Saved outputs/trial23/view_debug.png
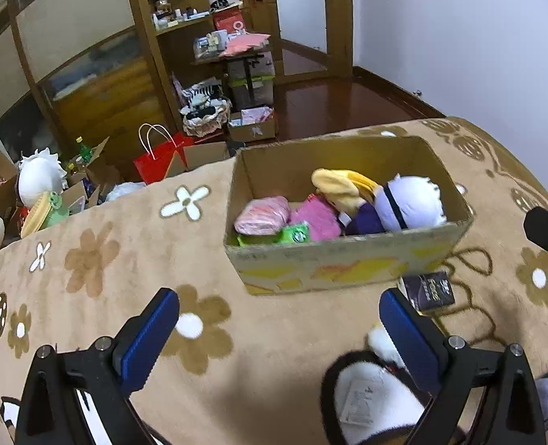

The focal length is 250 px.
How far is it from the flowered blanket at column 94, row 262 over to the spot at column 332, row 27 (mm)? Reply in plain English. The estimated distance from the spot at column 332, row 27 to the flowered blanket at column 94, row 262 is 2150 mm.
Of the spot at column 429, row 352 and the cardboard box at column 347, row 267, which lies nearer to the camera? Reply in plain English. Comparing the spot at column 429, row 352 and the cardboard box at column 347, row 267, the smaller distance from the camera belongs to the spot at column 429, row 352.
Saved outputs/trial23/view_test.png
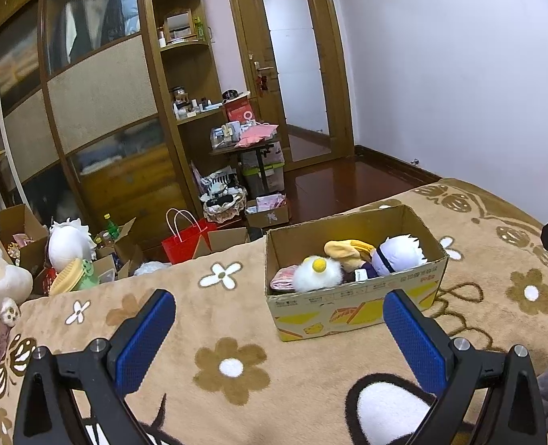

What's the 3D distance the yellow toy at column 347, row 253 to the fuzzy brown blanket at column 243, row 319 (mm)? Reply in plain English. Measured point to point, the yellow toy at column 347, row 253 and the fuzzy brown blanket at column 243, row 319 are 200 mm apart.
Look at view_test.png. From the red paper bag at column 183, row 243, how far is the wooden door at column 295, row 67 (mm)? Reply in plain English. A straight line from the red paper bag at column 183, row 243 to the wooden door at column 295, row 67 would be 1722 mm long.
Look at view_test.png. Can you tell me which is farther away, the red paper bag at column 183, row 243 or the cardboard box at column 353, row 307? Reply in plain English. Of the red paper bag at column 183, row 243 and the cardboard box at column 353, row 307, the one farther from the camera is the red paper bag.
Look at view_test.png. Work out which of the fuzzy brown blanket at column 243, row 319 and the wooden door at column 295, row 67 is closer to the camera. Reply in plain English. Comparing the fuzzy brown blanket at column 243, row 319 with the wooden door at column 295, row 67, the nearer to the camera is the fuzzy brown blanket.
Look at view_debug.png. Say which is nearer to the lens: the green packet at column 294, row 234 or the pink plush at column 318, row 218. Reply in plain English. Of the pink plush at column 318, row 218 and the green packet at column 294, row 234, the one nearer the lens is the green packet.
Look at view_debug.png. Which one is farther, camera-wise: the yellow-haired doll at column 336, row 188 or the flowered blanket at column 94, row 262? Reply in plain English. Between the yellow-haired doll at column 336, row 188 and the flowered blanket at column 94, row 262, the one lying at greater depth is the flowered blanket.
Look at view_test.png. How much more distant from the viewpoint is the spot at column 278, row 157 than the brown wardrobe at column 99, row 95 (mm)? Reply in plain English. Measured from the camera, the spot at column 278, row 157 sits behind the brown wardrobe at column 99, row 95 by 706 mm.
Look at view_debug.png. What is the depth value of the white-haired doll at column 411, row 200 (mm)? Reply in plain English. The white-haired doll at column 411, row 200 appears at a camera distance of 210 mm.
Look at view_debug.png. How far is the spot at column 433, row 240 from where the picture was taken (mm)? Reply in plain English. The spot at column 433, row 240 is at a depth of 205 mm.
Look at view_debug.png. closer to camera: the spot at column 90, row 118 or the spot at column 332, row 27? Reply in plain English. Depth-wise, of the spot at column 90, row 118 and the spot at column 332, row 27, the nearer is the spot at column 90, row 118.
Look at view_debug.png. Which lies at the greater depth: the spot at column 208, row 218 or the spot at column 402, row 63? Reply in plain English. Looking at the spot at column 208, row 218 and the spot at column 402, row 63, the one further back is the spot at column 402, row 63.
